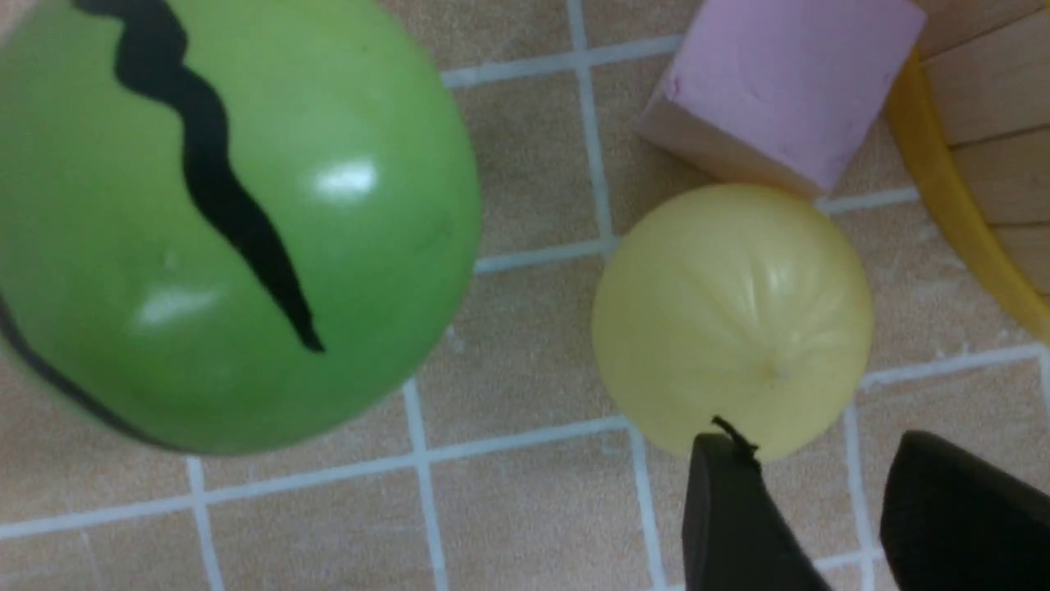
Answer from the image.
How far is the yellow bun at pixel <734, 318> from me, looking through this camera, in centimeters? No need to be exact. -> I'd estimate 13 cm.
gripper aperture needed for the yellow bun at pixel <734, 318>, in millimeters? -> I'd say 52 mm.
